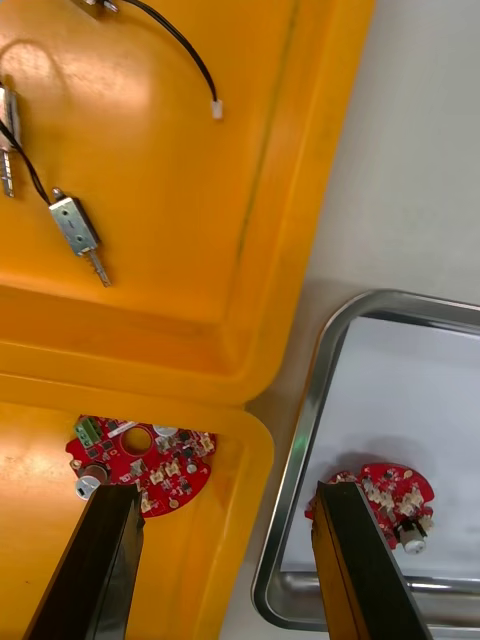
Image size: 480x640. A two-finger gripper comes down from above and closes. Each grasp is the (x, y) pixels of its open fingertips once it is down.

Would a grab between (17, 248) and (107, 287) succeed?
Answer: No

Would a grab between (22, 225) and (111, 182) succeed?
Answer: Yes

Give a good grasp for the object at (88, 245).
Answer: [[21, 233], [139, 246]]

